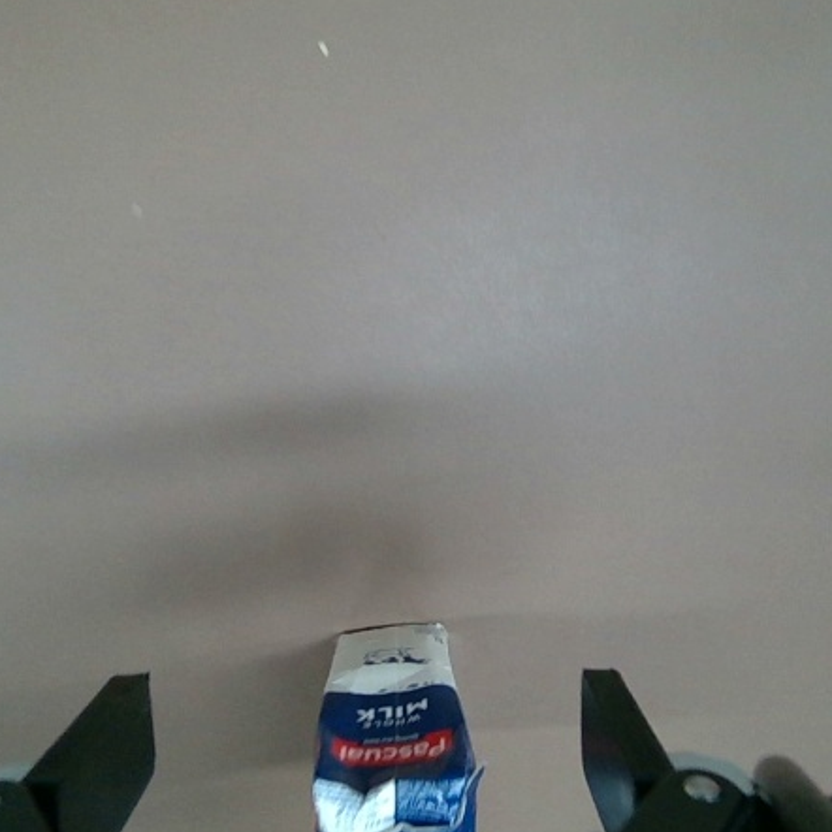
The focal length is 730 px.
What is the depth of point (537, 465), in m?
0.486
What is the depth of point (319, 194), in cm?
46.7
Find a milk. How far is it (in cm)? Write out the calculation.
Location: (394, 746)
Edge pixels: (319, 745), (471, 745)
Size in pixels = 471 - 319 = 152 px
Actual size ~ 7.0 cm
Depth = focal length * actual size / size in pixels = 730 * 7.0 / 152 = 33.6 cm
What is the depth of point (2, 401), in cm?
47.9
